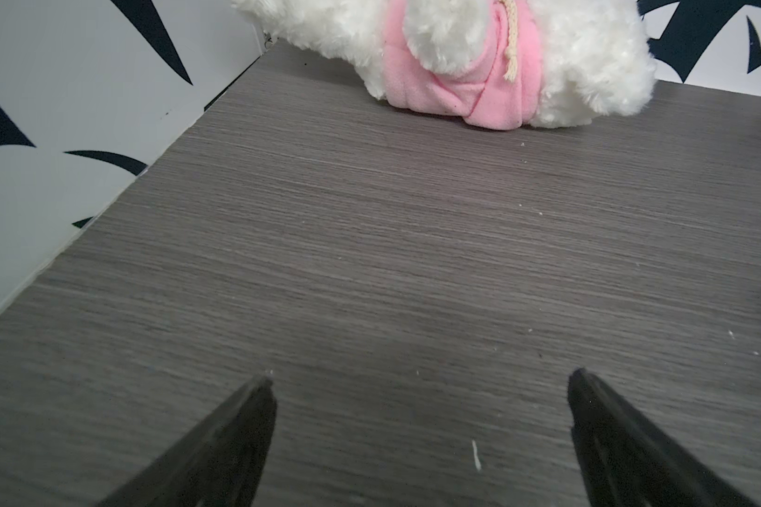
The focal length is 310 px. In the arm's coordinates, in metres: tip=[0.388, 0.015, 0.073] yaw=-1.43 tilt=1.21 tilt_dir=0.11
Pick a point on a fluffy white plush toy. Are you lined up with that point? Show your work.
Fluffy white plush toy: pixel (535, 53)
Where the gripper would land if lowered straight down: (405, 435)
Offset right in the picture ≈ 0.087 m
Offset up in the picture ≈ 0.206 m
Picture right, in the arm's axes = (cos(yaw), sin(yaw)) = (cos(-1.43), sin(-1.43)) = (0.140, -0.990)
Picture up, in the arm's axes = (-sin(yaw), cos(yaw)) = (0.990, 0.140)
Move = offset right × picture right + offset up × picture up = 0.087 × (0.140, -0.990) + 0.206 × (0.990, 0.140) = (0.216, -0.057) m
Goal = tip + move = (0.388, 0.015) + (0.216, -0.057) = (0.604, -0.042) m
Length of the move = √(0.216² + (-0.057)²) = 0.223 m
Lined up (within 0.02 m)? 0.223 ≥ 0.02, so no
